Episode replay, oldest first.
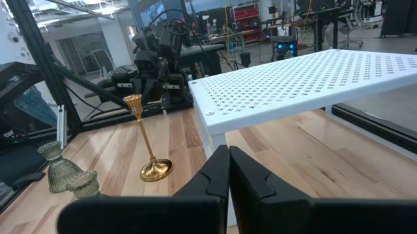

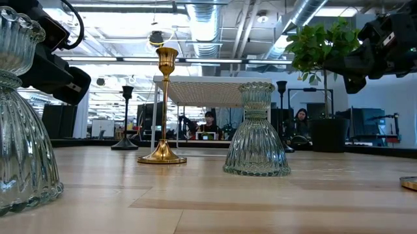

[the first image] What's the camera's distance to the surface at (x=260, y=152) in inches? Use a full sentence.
Along the camera's viewing axis, the surface at (x=260, y=152) is 16.5in out.
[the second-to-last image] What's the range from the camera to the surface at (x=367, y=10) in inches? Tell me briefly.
The surface at (x=367, y=10) sits 187.1in from the camera.
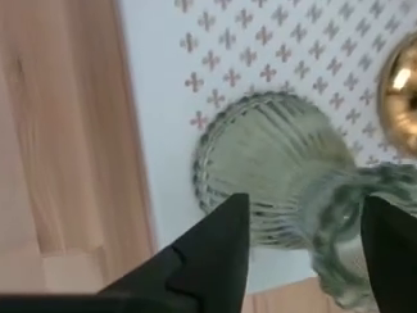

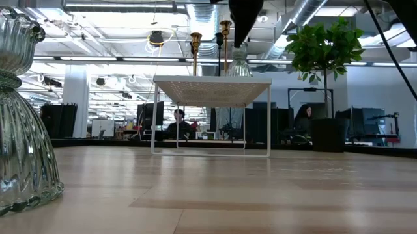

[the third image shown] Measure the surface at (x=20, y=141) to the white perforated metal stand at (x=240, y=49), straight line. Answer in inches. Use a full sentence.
The segment joining the surface at (x=20, y=141) and the white perforated metal stand at (x=240, y=49) has a length of 7.9in.
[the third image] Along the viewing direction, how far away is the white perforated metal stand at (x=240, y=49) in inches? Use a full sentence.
The camera is separated from the white perforated metal stand at (x=240, y=49) by 6.8in.
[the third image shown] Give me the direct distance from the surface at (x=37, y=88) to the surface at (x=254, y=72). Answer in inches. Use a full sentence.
Measured point to point, the surface at (x=37, y=88) and the surface at (x=254, y=72) are 7.5in apart.
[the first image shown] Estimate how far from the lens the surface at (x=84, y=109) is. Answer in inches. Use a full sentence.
Along the camera's viewing axis, the surface at (x=84, y=109) is 32.9in out.
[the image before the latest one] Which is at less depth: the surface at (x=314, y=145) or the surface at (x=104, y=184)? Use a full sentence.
Of the surface at (x=314, y=145) and the surface at (x=104, y=184), the camera is closer to the surface at (x=314, y=145).
